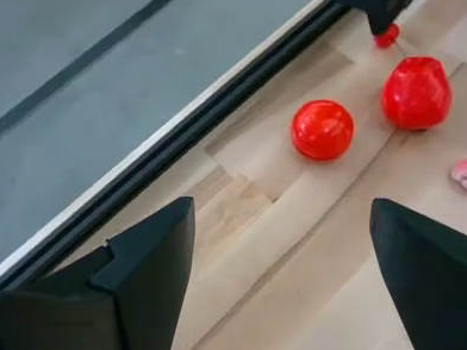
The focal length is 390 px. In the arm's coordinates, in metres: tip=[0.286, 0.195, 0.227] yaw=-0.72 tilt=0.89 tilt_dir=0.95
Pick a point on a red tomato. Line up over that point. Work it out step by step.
Red tomato: at (416, 95)
Where the gripper would land: (297, 317)
Offset right in the picture ≈ 0.108 m
Offset up in the picture ≈ 0.159 m
Picture right, in the arm's axes = (cos(yaw), sin(yaw)) = (cos(-0.72), sin(-0.72)) = (0.752, -0.659)
Picture up, in the arm's axes = (-sin(yaw), cos(yaw)) = (0.659, 0.752)
Move = offset right · picture right + offset up · picture up = 0.108 · (0.752, -0.659) + 0.159 · (0.659, 0.752) = (0.186, 0.048) m
Goal = tip + move = (0.286, 0.195) + (0.186, 0.048) = (0.472, 0.243) m
Length of the move = √(0.186² + 0.048²) = 0.192 m
Already lined up (within 0.02 m)? 0.192 ≥ 0.02, so no
